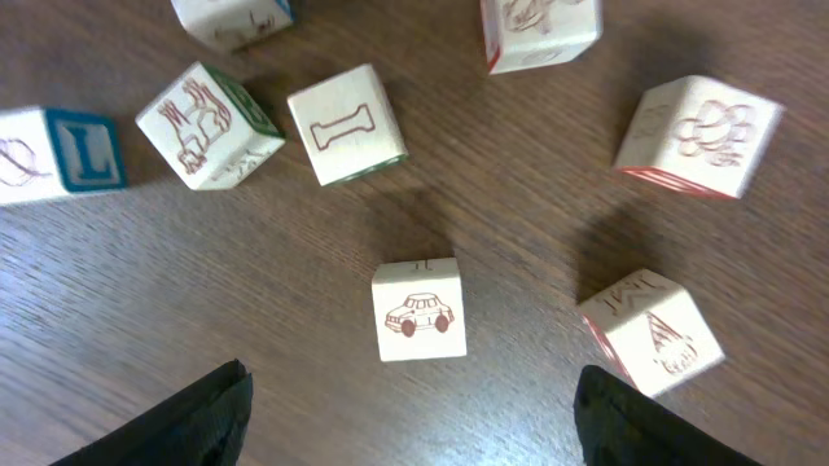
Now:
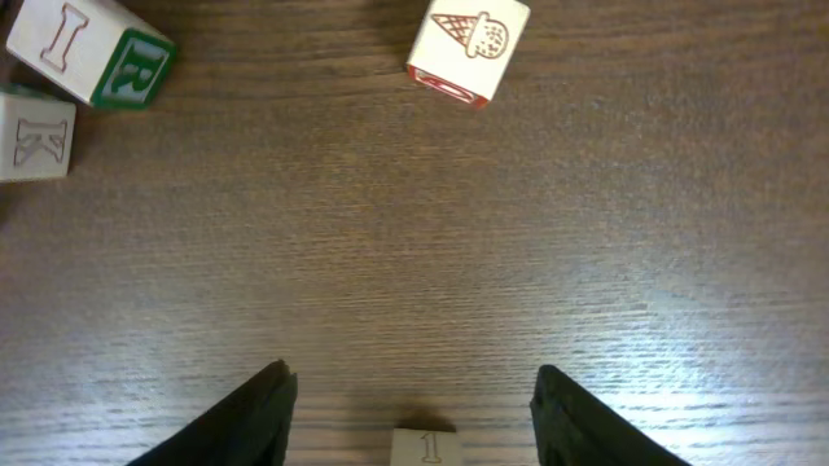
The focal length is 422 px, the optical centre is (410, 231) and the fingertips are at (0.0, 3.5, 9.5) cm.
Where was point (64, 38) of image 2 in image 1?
[343, 126]
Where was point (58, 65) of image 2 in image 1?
[320, 143]
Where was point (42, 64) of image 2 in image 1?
[306, 131]
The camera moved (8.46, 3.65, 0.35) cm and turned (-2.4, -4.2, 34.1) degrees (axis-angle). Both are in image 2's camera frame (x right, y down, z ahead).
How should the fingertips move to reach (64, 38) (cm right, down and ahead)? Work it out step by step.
Same point in image 1: (343, 126)
Lens distortion: small
Without the rotation = (343, 126) rotated by (2.4, 4.2, -34.1) degrees = (320, 156)
Disparity in x = 320 − 64 = 256 px
Pixels from centre = 320 − 410 = -90 px
Depth = (focal length × move right − pixels from centre × move ahead) ÷ disparity = (422 × 8.46 − (-90) × 0.35) ÷ 256 = (3570.12 − (-31.5)) ÷ 256 = 3601.62 ÷ 256 = 14.1 cm
Right of the camera ≈ -11.7 cm
Down from the camera ≈ -6.6 cm
Offset = (right, down, depth) − fingertips = (-11.7, -6.6, 14.1) − (0.0, 3.5, 9.5) = (-11.7, -10.1, 4.6) cm
Is that point where the fingertips would close? no
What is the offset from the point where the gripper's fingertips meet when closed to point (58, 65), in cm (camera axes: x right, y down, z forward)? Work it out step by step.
Same point in image 1: (320, 143)
Lens distortion: small
Without the rotation = (320, 143) rotated by (2.4, 4.2, -34.1) degrees = (311, 183)
Disparity in x = 311 − 58 = 253 px
Pixels from centre = 311 − 410 = -99 px
Depth = (focal length × move right − pixels from centre × move ahead) ÷ disparity = (422 × 8.46 − (-99) × 0.35) ÷ 253 = (3570.12 − (-34.65)) ÷ 253 = 3604.77 ÷ 253 = 14.2 cm
Right of the camera ≈ -12.0 cm
Down from the camera ≈ -5.7 cm
Offset = (right, down, depth) − fingertips = (-12.0, -5.7, 14.2) − (0.0, 3.5, 9.5) = (-12.0, -9.2, 4.7) cm
Is that point where the fingertips would close? no
